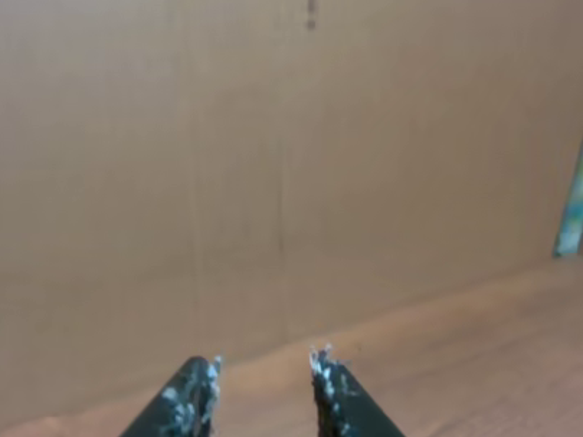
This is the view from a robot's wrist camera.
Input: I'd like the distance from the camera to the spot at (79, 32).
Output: About 20.5 in.
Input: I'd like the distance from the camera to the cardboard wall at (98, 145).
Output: About 22.5 in.
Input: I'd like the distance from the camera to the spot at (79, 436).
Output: About 24.8 in.
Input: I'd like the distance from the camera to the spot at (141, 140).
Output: About 23.3 in.
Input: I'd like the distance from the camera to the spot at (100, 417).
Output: About 26.0 in.
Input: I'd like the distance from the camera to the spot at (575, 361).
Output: About 30.1 in.
